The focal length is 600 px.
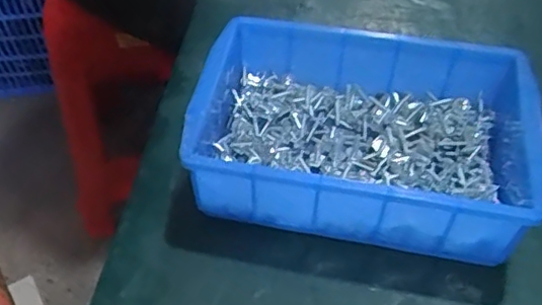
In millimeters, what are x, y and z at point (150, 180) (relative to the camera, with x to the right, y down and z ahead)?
(-79, 19, 392)

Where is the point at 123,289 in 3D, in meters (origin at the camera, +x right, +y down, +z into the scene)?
(-0.084, 0.078, 0.342)

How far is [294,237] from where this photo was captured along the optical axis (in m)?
0.368

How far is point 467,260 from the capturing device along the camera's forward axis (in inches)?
14.22

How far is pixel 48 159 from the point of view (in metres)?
1.148

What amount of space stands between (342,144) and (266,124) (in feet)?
0.172

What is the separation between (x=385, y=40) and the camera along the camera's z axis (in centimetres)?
40.0

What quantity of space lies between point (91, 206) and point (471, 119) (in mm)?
883

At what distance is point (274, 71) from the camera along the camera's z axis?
0.427 m

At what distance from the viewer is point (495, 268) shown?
0.358 meters

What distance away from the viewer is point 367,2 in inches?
20.54

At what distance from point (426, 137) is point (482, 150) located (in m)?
0.036

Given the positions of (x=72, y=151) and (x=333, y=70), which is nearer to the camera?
(x=333, y=70)

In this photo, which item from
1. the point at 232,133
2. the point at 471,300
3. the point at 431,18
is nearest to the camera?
the point at 471,300

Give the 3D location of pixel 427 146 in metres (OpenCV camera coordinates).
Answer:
(0.102, -0.004, 0.402)

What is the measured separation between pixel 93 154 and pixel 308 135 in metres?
0.763

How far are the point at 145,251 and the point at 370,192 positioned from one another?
13.8 cm

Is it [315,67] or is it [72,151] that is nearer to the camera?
[315,67]

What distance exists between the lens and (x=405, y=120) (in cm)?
41.3

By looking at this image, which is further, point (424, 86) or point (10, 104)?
point (10, 104)

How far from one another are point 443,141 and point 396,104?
0.039 m

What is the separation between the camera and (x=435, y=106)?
1.346 feet

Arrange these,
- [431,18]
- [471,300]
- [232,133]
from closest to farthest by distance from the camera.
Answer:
[471,300], [232,133], [431,18]
